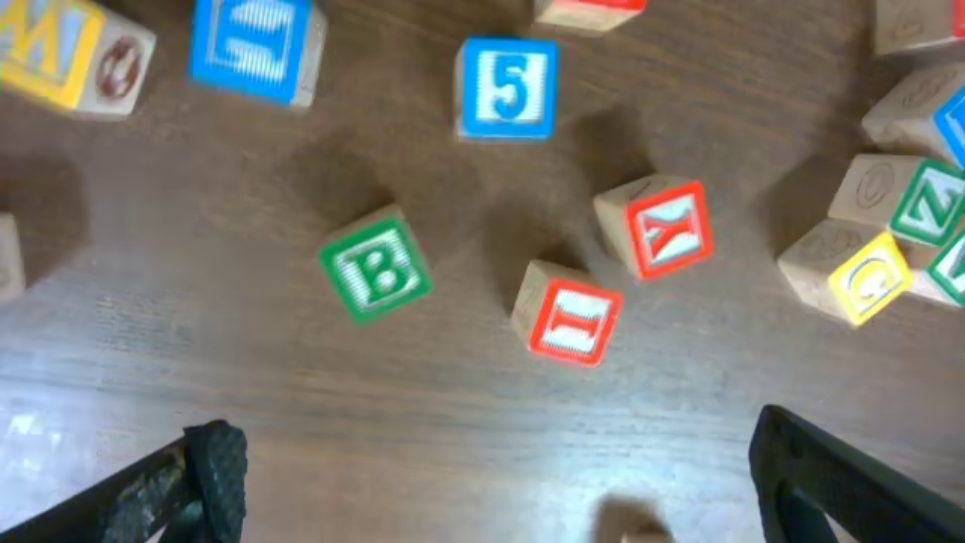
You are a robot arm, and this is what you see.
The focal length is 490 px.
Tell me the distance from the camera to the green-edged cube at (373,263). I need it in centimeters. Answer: 16.6 cm
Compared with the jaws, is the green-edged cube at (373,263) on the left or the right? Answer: left
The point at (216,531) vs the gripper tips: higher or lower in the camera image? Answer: lower
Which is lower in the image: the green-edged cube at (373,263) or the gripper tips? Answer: the gripper tips
